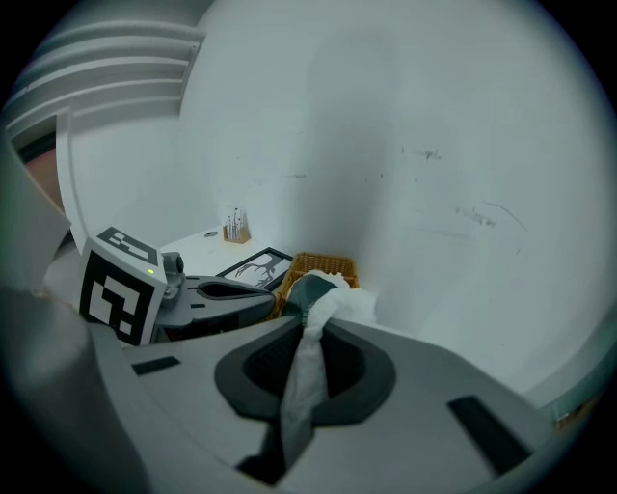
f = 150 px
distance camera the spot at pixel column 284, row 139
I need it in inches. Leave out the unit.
12

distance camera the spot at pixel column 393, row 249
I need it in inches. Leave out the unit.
11

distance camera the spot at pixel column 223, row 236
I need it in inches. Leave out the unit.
23

